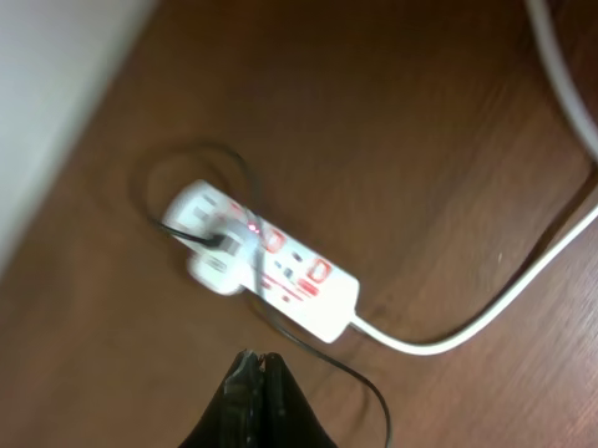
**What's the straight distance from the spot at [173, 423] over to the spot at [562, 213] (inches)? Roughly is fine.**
Roughly 17 inches

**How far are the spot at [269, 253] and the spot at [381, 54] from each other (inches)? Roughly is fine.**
Roughly 10 inches

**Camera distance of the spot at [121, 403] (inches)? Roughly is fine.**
Roughly 17 inches

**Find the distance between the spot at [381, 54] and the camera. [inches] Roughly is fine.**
Roughly 17 inches

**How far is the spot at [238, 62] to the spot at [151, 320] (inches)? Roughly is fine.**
Roughly 12 inches

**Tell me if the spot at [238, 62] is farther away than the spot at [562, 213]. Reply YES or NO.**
YES

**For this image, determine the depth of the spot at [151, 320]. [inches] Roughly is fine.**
Roughly 18 inches

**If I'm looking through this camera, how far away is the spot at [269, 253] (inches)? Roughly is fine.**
Roughly 16 inches

